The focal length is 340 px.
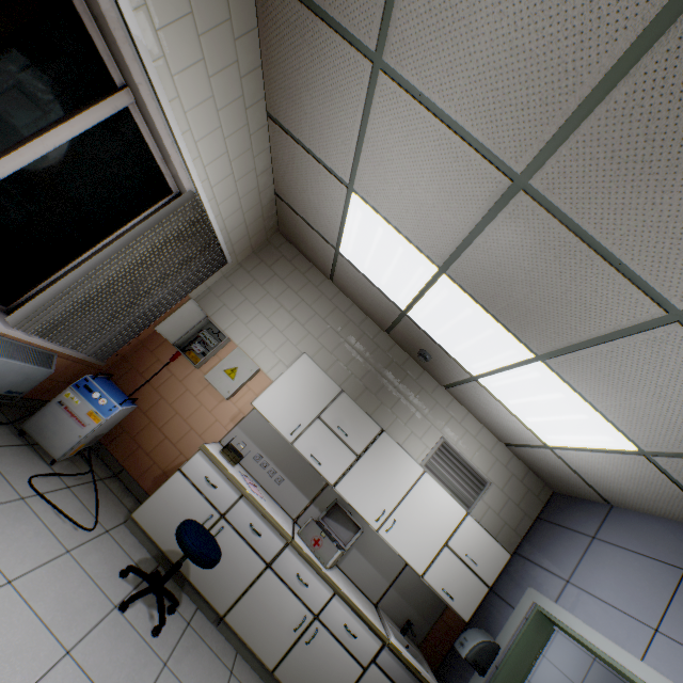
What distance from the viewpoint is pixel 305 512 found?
3.77 metres

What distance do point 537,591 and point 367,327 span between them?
3.23 metres

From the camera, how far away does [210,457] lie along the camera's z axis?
3.22 m

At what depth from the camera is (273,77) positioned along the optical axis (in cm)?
251

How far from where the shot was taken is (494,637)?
3.30 m

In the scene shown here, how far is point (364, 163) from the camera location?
2467 mm

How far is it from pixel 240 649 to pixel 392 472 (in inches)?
79.2

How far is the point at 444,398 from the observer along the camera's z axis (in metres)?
4.30

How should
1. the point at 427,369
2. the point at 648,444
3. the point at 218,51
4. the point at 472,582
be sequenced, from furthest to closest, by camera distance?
the point at 427,369 > the point at 472,582 > the point at 648,444 > the point at 218,51

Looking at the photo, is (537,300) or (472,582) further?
(472,582)

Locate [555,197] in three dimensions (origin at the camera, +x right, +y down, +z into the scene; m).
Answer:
(1.05, -0.70, 1.67)

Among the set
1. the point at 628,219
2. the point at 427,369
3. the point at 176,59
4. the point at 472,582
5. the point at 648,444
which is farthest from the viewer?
the point at 427,369

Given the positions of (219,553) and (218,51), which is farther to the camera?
(219,553)

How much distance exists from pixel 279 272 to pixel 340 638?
3.90 m

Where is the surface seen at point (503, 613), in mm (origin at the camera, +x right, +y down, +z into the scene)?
(1624, 2728, 3430)

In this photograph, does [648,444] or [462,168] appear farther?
[648,444]

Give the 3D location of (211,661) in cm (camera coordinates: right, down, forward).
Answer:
(-100, 246, 262)

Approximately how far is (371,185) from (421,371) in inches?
98.4

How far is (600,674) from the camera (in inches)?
208

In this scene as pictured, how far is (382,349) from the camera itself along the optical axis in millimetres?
4371

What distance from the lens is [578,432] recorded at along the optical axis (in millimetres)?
2918

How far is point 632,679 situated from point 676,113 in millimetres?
3336

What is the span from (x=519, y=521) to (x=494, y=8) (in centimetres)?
462
